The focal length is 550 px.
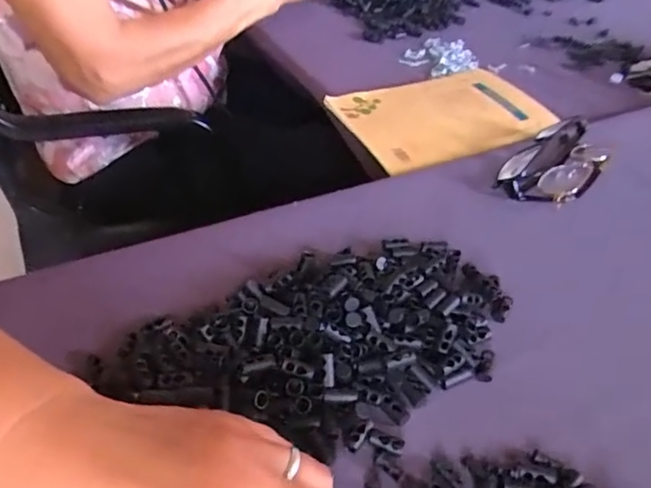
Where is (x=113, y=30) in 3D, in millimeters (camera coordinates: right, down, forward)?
(-207, -209, 538)

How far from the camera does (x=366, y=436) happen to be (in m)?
0.290

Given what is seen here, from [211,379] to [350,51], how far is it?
55.0cm

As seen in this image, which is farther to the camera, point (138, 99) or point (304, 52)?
point (304, 52)

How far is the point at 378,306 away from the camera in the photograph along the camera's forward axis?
13.05 inches

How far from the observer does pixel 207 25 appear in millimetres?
588

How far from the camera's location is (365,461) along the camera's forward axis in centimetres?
28.5

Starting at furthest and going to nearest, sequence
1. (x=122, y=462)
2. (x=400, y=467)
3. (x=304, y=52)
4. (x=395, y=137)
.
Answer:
(x=304, y=52) > (x=395, y=137) > (x=400, y=467) > (x=122, y=462)

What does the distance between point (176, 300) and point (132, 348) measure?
0.156 ft

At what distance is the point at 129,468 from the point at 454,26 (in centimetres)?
75.8

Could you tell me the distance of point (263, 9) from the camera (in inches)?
24.40

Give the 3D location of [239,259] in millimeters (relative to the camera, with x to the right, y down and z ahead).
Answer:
(-59, 10, 379)

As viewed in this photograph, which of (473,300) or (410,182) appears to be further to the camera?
(410,182)

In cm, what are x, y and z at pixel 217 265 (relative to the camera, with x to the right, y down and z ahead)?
(-7.3, 1.5, 37.5)

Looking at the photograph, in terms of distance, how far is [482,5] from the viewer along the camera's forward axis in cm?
87.3

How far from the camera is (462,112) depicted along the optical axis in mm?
567

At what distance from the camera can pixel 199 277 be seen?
36.9cm

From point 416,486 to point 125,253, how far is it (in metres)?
0.239

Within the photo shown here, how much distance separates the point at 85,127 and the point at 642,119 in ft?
1.930

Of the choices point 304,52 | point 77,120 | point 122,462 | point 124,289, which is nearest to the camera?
point 122,462

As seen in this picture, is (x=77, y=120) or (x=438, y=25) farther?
(x=438, y=25)

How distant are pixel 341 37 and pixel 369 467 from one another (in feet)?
1.969

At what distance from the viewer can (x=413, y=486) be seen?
27.6 centimetres
